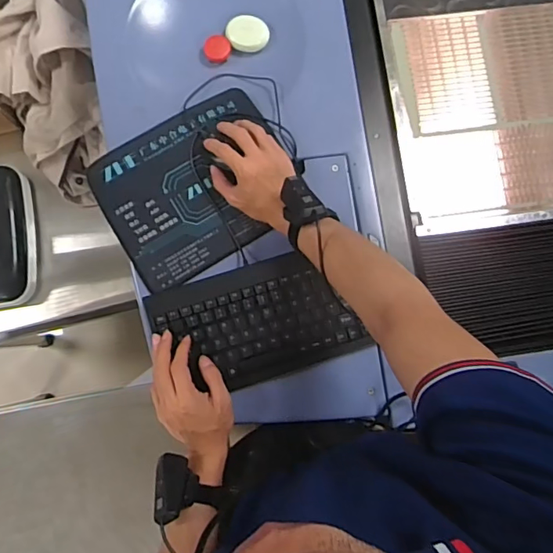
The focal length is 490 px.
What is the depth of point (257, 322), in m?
0.623
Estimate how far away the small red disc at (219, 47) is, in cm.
73.1
